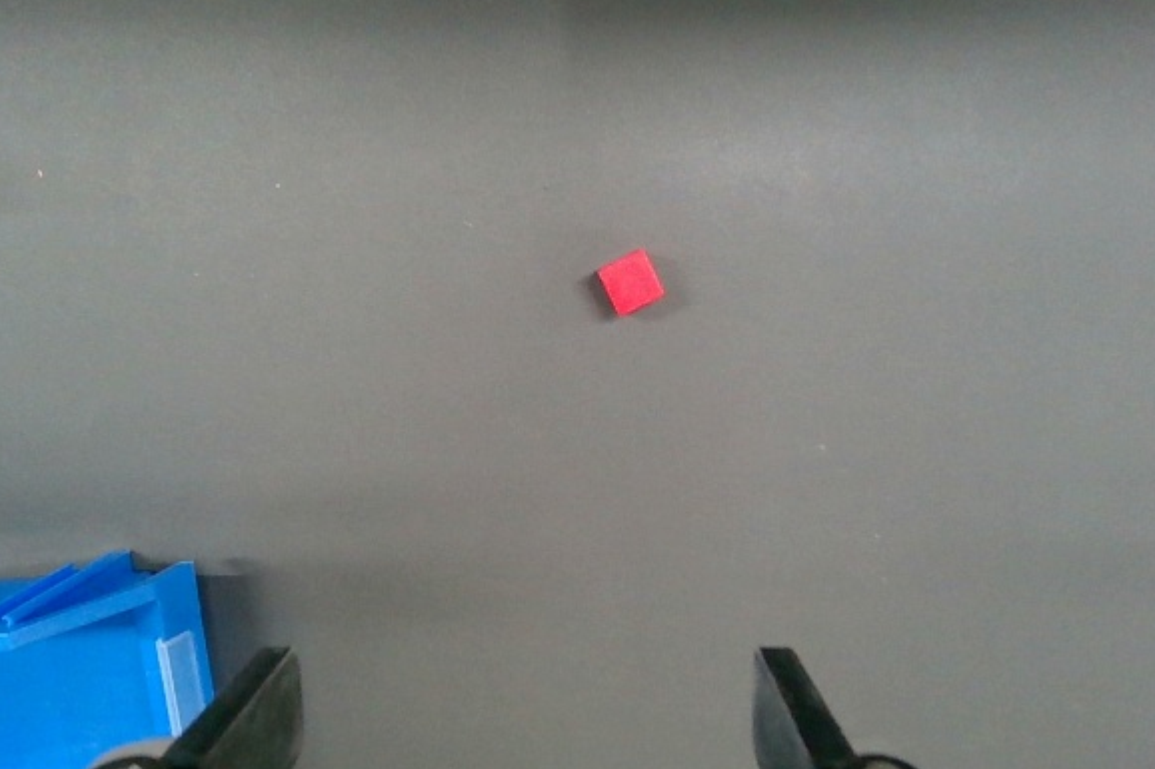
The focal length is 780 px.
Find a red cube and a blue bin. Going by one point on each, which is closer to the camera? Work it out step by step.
Red cube: pixel (630, 280), depth ≈ 54.1 cm
Blue bin: pixel (66, 666), depth ≈ 63.0 cm
Depths: 54.1 < 63.0
Answer: red cube
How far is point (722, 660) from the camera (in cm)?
62.9
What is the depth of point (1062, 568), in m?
0.610
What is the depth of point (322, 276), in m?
0.578
